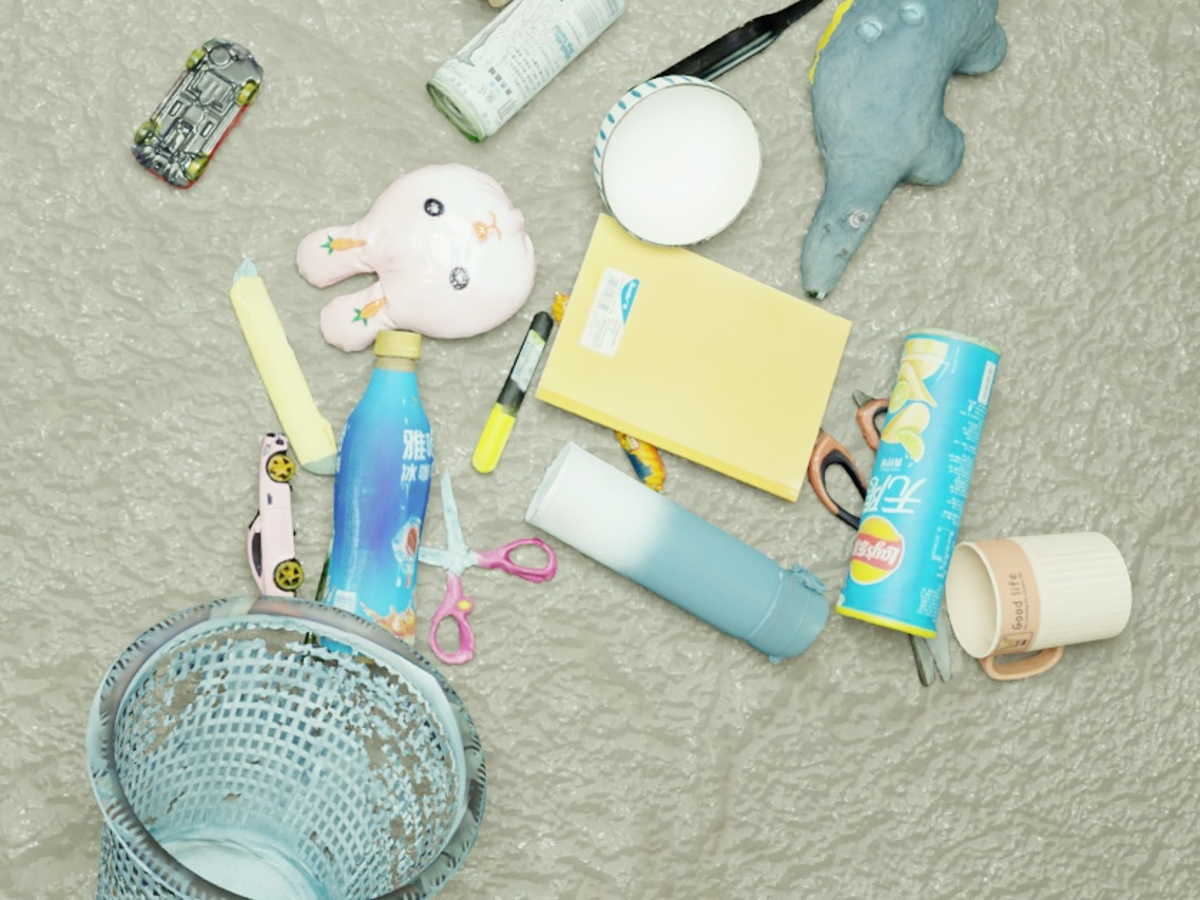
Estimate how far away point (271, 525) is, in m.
0.862
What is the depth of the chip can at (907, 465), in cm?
93.4
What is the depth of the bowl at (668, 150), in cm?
92.2
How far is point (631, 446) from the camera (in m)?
0.928
